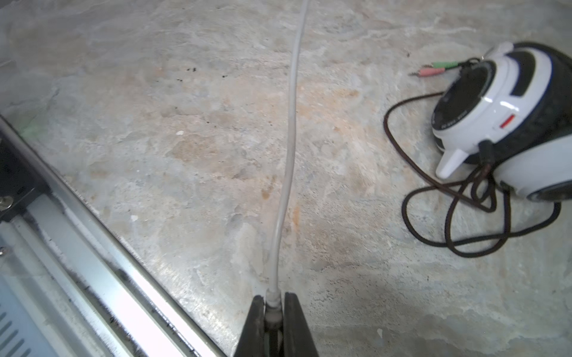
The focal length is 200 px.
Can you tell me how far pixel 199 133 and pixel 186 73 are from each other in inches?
4.01

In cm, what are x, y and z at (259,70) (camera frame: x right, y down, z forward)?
(-2.4, -16.7, 29.6)

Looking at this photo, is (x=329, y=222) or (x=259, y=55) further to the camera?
(x=259, y=55)

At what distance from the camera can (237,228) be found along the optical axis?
0.222 m

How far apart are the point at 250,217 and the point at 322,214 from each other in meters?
0.081

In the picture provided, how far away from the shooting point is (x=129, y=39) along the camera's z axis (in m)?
0.319

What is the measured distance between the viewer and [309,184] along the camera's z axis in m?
0.238

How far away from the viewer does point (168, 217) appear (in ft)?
0.742

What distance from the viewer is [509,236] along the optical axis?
20.7cm

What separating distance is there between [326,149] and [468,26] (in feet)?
1.064

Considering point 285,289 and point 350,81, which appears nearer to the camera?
point 285,289

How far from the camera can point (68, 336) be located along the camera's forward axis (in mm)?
188

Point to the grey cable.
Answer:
(289, 138)

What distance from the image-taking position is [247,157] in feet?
0.819

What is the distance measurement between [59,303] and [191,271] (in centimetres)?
12.9

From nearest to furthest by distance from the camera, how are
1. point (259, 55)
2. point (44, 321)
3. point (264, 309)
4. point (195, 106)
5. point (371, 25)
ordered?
point (264, 309) → point (44, 321) → point (195, 106) → point (259, 55) → point (371, 25)

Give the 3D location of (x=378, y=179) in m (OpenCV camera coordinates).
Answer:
(0.123, -0.013, 0.239)

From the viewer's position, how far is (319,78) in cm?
29.0
